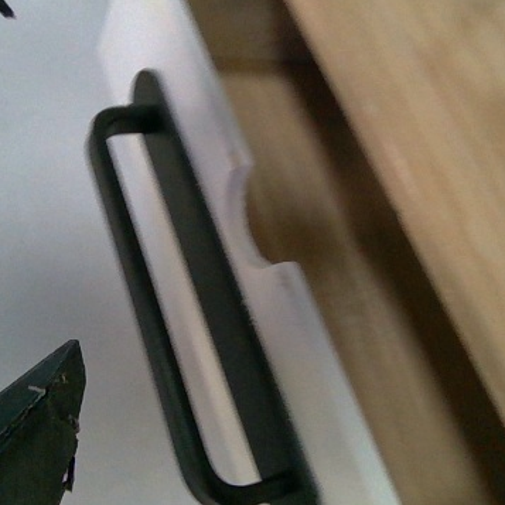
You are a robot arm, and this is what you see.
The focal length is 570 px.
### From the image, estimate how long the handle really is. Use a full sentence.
Taking its longest dimension, the handle measures about 162 mm.

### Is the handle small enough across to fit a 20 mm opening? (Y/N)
N.

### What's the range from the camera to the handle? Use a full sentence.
By my estimate, the handle is 181 mm from the camera.

